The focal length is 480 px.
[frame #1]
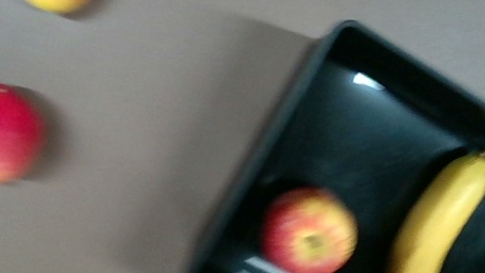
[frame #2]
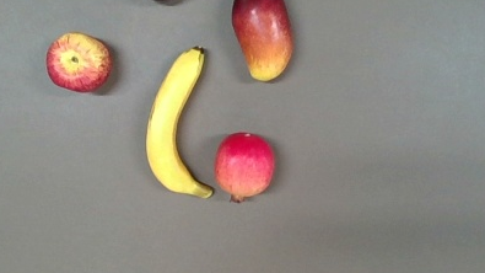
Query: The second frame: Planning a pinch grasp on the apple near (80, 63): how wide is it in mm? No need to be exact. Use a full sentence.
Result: The span of the apple near (80, 63) from edge to edge is 75 mm.
